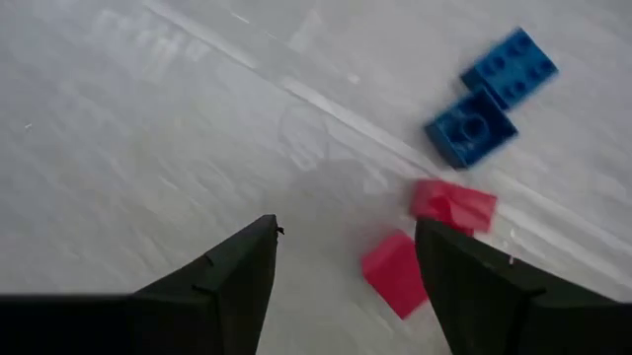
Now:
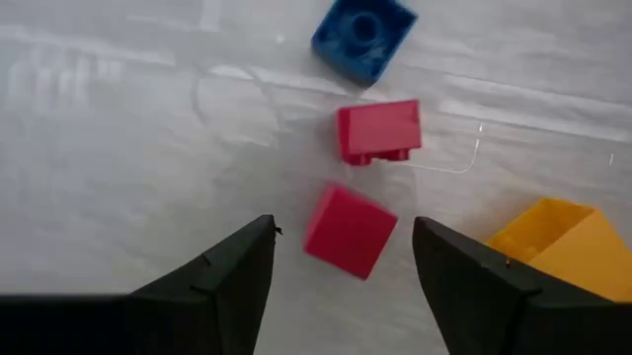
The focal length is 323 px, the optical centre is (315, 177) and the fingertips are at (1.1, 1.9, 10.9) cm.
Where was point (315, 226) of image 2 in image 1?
[379, 260]
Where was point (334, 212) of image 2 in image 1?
[398, 256]
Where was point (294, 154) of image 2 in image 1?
[374, 198]
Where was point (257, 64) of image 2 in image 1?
[365, 116]
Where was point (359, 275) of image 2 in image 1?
[399, 314]
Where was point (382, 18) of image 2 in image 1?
[489, 124]
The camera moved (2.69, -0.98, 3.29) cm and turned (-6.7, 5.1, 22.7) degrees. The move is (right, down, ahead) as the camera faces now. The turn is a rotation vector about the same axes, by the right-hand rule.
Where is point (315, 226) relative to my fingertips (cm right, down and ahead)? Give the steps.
Match in image 1: (379, 260)
Lens distortion: small
Without the rotation = (379, 260) rotated by (6.7, -5.1, -22.7) degrees = (368, 196)
Disparity in x = 368 - 315 = 53 px
Pixels from centre = 368 - 315 = 53 px
Depth = (focal length * move right - pixels from centre * move ahead) / disparity = (323 * 2.69 - 53 * 3.29) / 53 = (868.87 - 174.37) / 53 = 694.5 / 53 = 13.1 cm
Right of the camera = (x - centre x) * depth / focal length = (315 - 315) * 13.1 / 323 = 0.0 cm
Down from the camera = (y - centre y) * depth / focal length = (226 - 177) * 13.1 / 323 = 2.0 cm
Offset = (right, down, depth) - fingertips = (0.0, 2.0, 13.1) - (1.1, 1.9, 10.9) = (-1.1, 0.1, 2.2) cm
Between the fingers? no
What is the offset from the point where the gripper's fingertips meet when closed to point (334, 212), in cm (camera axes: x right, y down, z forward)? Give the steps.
Match in image 1: (398, 256)
Lens distortion: small
Without the rotation = (398, 256) rotated by (6.7, -5.1, -22.7) degrees = (383, 186)
Disparity in x = 383 - 334 = 49 px
Pixels from centre = 383 - 315 = 68 px
Depth = (focal length * move right - pixels from centre * move ahead) / disparity = (323 * 2.69 - 68 * 3.29) / 49 = (868.87 - 223.72) / 49 = 645.15 / 49 = 13.2 cm
Right of the camera = (x - centre x) * depth / focal length = (334 - 315) * 13.2 / 323 = 0.8 cm
Down from the camera = (y - centre y) * depth / focal length = (212 - 177) * 13.2 / 323 = 1.4 cm
Offset = (right, down, depth) - fingertips = (0.8, 1.4, 13.2) - (1.1, 1.9, 10.9) = (-0.3, -0.5, 2.3) cm
Between the fingers? no
